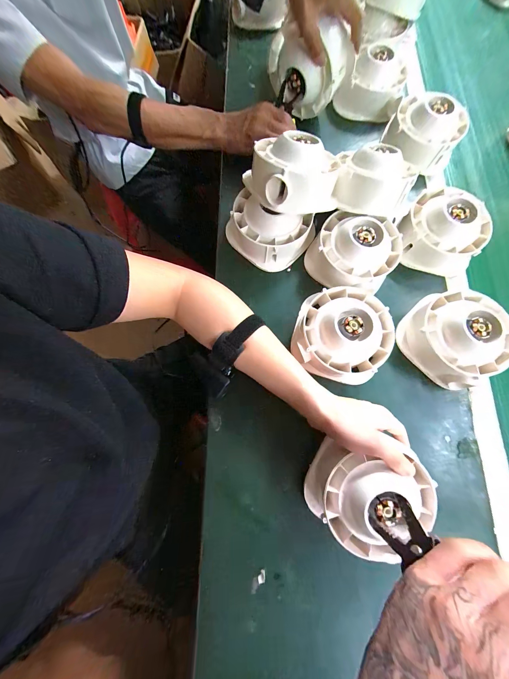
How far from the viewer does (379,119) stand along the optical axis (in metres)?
0.51

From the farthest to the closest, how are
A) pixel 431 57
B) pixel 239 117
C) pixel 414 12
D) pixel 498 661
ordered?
pixel 431 57, pixel 414 12, pixel 239 117, pixel 498 661

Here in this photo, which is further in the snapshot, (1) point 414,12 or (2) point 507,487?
(1) point 414,12

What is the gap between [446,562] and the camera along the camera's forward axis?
0.19 meters

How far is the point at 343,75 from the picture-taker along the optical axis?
1.380 ft

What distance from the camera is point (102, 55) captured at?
18.13 inches

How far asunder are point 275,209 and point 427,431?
0.40 m

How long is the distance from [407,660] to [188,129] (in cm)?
66.9

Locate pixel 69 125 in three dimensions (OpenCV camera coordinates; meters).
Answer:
(-0.414, -0.477, 0.534)

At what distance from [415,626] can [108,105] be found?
0.70 meters

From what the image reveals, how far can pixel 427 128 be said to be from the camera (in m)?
0.44

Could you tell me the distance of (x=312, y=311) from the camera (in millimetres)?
357

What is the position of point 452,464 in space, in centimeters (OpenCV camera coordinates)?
(28.7, 18.0, 34.5)

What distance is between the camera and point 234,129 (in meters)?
0.43

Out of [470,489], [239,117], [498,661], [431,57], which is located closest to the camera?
[498,661]

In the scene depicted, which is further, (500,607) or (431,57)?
(431,57)

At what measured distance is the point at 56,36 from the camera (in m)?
0.42

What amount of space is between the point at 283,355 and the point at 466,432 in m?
0.30

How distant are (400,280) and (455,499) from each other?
340 mm

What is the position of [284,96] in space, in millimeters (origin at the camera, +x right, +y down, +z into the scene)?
(55, -447, 440)

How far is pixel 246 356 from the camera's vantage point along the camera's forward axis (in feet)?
1.02

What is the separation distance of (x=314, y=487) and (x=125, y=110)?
2.099 feet

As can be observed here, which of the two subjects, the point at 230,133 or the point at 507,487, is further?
the point at 230,133
